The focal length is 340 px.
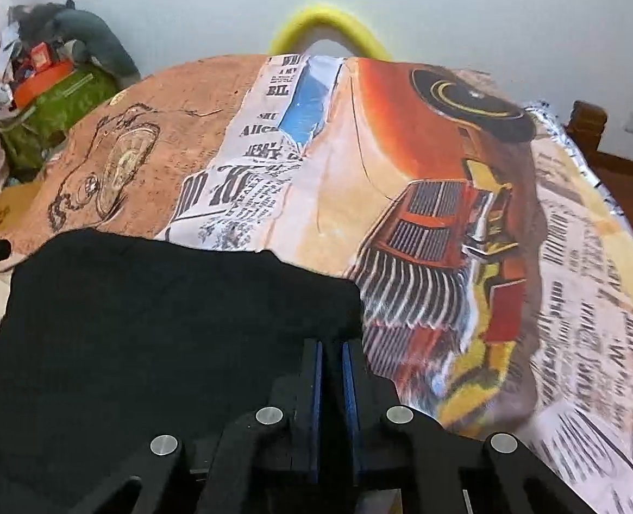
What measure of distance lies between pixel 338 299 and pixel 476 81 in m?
0.410

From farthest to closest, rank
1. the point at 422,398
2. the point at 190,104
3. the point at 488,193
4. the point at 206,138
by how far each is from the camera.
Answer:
1. the point at 190,104
2. the point at 206,138
3. the point at 488,193
4. the point at 422,398

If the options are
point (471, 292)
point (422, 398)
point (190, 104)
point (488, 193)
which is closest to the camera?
point (422, 398)

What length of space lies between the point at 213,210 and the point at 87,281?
3.99 inches

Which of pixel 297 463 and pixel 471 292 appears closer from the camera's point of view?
pixel 297 463

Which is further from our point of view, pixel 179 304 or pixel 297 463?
pixel 179 304

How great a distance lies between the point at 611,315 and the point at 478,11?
1097 millimetres

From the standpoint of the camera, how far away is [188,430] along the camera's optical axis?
113 mm

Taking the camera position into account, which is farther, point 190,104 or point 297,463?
point 190,104

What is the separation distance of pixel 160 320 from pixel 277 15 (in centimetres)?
118.6

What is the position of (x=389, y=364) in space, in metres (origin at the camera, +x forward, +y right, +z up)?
(0.125, 0.029, -0.042)

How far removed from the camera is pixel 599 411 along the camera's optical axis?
0.300 ft

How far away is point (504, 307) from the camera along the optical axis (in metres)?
0.155

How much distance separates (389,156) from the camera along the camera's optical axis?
291 millimetres

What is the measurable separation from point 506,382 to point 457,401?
0.074 ft

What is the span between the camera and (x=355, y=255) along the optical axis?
0.171 metres

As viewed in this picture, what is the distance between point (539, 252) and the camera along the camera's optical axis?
184mm

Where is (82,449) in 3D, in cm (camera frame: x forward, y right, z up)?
(11.0, -11.2, -8.9)

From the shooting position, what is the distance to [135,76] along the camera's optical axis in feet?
3.970

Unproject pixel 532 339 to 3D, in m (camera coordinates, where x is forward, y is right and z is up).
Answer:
(0.135, 0.105, -0.039)

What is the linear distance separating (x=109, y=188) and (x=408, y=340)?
1.388 feet

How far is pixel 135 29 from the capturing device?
1.019 meters

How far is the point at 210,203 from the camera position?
235mm
